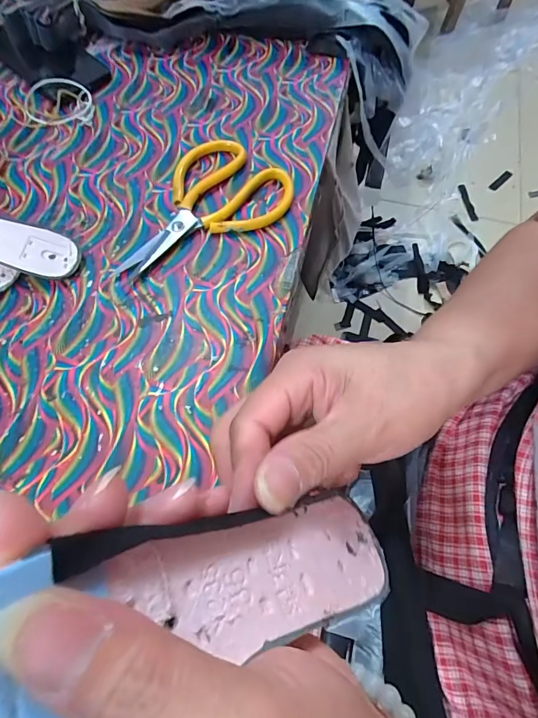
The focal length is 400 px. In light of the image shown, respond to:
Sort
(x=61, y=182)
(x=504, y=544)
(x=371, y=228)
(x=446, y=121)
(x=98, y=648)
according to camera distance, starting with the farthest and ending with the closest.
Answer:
(x=446, y=121) > (x=371, y=228) > (x=61, y=182) > (x=504, y=544) > (x=98, y=648)

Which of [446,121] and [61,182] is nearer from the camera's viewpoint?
[61,182]

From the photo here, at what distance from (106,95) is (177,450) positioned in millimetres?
417

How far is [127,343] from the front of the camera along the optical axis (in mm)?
330

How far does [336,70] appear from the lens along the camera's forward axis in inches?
18.81

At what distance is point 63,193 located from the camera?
0.395m

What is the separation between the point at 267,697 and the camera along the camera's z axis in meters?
0.095

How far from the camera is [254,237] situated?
0.377 metres

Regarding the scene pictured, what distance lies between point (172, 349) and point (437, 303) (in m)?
0.987

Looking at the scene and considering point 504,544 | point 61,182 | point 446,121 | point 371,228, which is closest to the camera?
point 504,544

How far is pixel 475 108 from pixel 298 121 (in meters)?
1.436

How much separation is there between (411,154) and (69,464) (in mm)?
1456

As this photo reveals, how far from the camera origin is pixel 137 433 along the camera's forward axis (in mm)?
300

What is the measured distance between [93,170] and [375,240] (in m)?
0.962

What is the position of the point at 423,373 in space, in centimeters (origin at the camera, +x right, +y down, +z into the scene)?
(7.1, 0.6, 18.2)

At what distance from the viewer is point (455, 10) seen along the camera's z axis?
1.567m

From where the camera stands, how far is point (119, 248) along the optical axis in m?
0.373

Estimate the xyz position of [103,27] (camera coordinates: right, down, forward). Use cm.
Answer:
(-20.1, -40.3, 48.2)

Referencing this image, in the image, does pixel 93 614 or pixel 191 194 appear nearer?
pixel 93 614

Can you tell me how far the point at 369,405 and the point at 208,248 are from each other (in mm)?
257

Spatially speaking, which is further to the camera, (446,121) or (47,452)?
(446,121)

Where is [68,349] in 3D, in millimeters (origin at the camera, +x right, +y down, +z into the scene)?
(-166, -8, 328)

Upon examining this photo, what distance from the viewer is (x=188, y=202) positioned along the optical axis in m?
0.384
